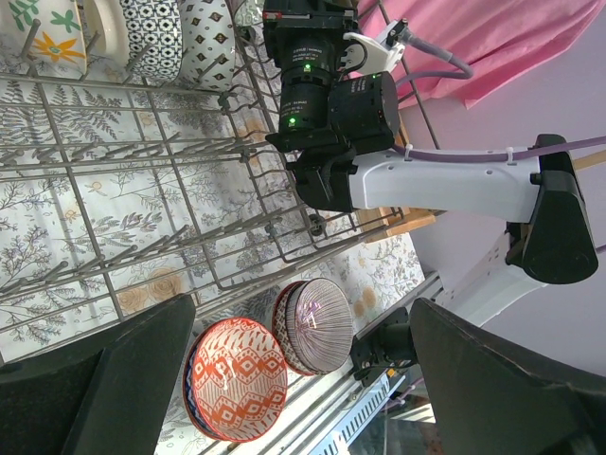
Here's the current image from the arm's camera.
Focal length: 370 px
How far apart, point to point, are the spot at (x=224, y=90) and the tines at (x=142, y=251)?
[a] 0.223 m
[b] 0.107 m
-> a
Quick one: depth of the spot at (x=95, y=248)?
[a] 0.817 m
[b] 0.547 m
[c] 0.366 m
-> c
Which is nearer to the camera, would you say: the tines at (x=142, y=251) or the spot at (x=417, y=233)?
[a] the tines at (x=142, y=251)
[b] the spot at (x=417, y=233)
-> a
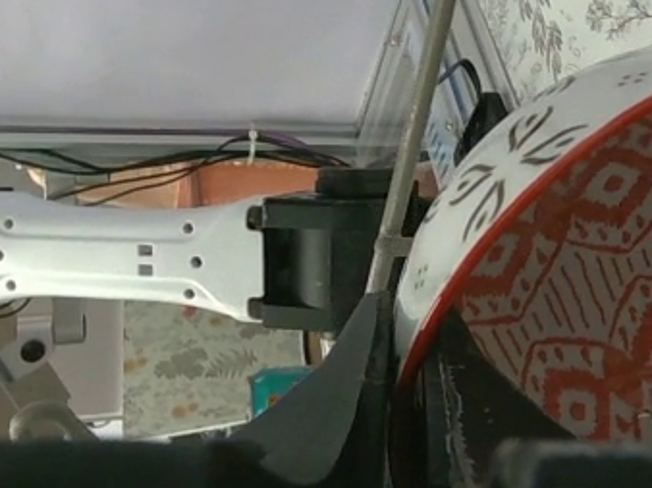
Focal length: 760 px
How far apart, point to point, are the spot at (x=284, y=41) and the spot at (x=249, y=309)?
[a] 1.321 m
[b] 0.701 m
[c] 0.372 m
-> c
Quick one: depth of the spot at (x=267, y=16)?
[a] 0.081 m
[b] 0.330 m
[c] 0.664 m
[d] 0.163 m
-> c
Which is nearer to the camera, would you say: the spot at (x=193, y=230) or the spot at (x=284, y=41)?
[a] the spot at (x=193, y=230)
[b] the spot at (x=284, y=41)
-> a
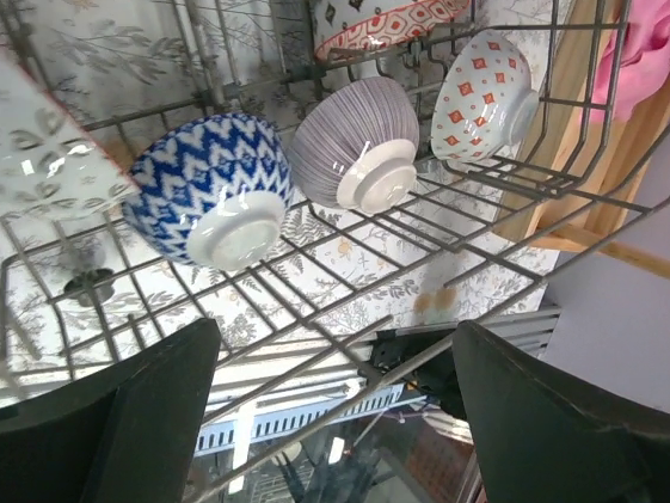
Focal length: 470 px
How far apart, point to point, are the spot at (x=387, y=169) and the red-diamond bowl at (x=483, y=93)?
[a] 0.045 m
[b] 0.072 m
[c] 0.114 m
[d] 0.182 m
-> c
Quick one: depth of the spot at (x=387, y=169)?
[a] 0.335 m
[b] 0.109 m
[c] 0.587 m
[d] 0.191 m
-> a
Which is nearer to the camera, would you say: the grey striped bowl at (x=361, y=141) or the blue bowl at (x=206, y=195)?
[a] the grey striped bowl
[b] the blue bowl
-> b
